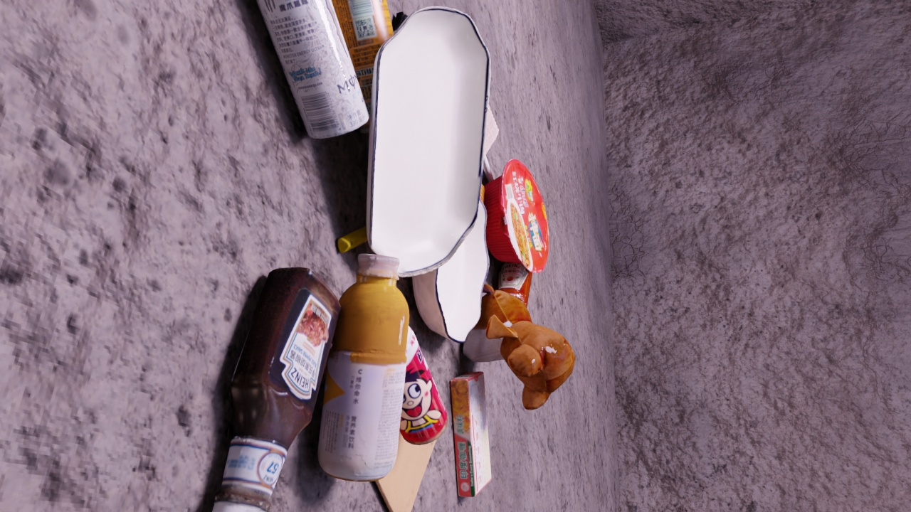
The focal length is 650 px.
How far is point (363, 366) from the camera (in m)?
0.531
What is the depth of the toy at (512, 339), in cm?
92.5
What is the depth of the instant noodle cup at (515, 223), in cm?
108.8
